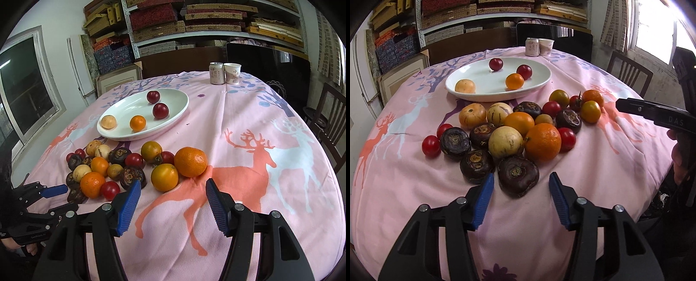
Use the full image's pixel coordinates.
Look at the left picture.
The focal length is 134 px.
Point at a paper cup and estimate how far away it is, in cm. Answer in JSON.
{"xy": [232, 73], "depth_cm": 42.3}
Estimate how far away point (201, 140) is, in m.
0.245
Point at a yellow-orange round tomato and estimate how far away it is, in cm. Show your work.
Location: (164, 177)
Edges: (152, 183), (177, 171)
Size in the image = √((177 - 152)² + (183 - 171)²) = 28 px
Actual size ≈ 3.7 cm
Depth = focal length × actual size / size in the image = 134 × 3.7 / 28 = 17.7 cm
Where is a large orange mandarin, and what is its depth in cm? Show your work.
Location: (191, 161)
Edges: (174, 158), (206, 166)
Size in the image = √((206 - 174)² + (166 - 158)²) = 33 px
Actual size ≈ 4.6 cm
Depth = focal length × actual size / size in the image = 134 × 4.6 / 33 = 18.7 cm
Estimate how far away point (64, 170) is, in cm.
24.5
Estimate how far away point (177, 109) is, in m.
0.331
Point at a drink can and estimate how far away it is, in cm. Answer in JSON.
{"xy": [216, 73], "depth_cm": 44.8}
